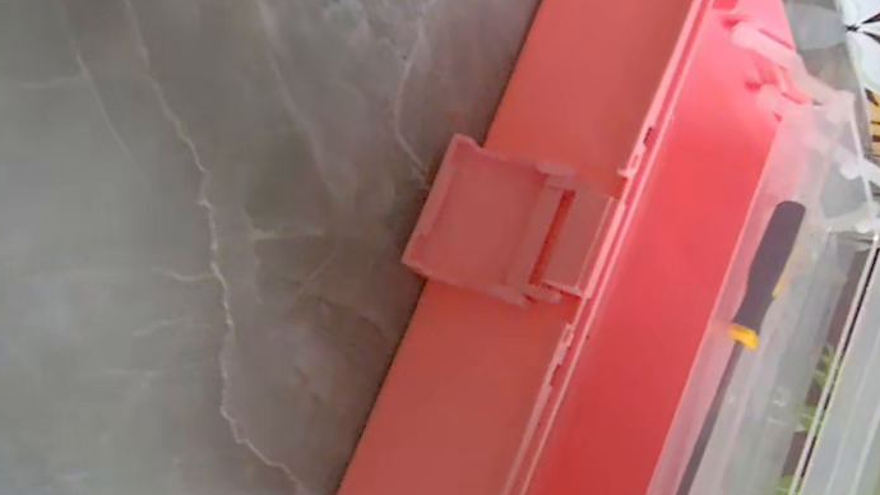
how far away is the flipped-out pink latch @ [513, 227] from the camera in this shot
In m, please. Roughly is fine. 0.29 metres.
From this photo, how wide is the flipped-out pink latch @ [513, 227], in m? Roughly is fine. 0.05 metres.
